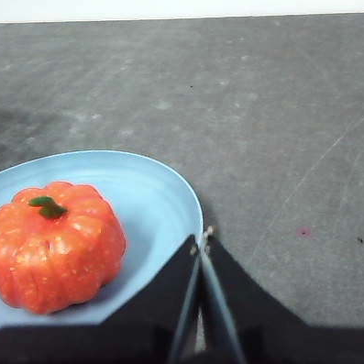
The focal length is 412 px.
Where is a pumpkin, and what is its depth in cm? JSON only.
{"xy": [53, 245], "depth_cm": 22.4}
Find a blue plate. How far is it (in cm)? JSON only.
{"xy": [148, 195], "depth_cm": 32.9}
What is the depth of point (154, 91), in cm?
50.0
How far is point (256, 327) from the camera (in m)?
0.08
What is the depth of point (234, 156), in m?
0.38
